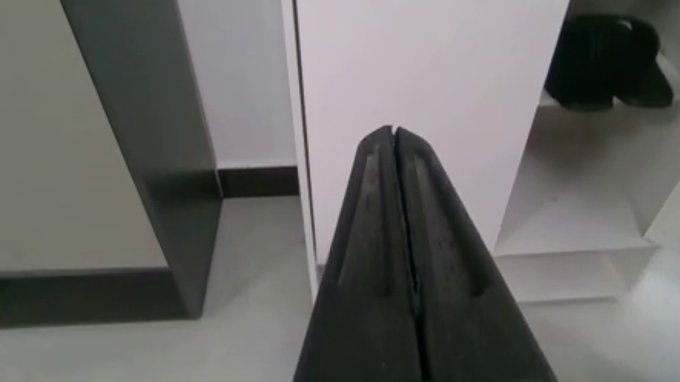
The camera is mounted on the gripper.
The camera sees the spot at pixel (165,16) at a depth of 66 centimeters.
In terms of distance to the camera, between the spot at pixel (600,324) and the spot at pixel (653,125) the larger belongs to the spot at pixel (600,324).
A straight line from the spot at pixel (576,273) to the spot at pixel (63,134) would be 75 centimeters long.
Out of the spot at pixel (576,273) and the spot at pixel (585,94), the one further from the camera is the spot at pixel (576,273).
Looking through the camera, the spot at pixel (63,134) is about 53 centimeters away.
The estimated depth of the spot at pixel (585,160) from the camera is 83 centimeters.
